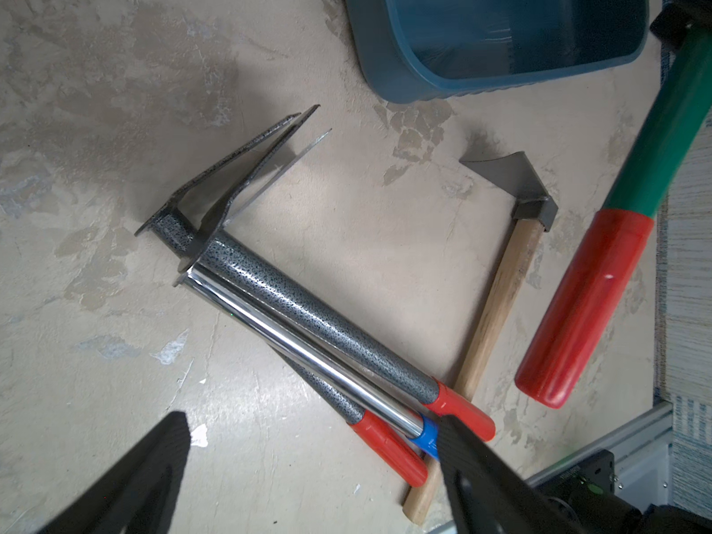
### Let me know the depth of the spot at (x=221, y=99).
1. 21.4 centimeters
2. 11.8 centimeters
1

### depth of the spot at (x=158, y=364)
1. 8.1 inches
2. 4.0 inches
1

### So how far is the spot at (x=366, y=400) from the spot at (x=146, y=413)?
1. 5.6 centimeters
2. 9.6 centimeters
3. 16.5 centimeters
3

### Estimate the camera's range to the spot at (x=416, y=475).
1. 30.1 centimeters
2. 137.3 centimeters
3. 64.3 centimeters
1

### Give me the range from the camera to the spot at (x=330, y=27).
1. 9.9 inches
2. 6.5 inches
1

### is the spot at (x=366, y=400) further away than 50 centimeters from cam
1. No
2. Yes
1

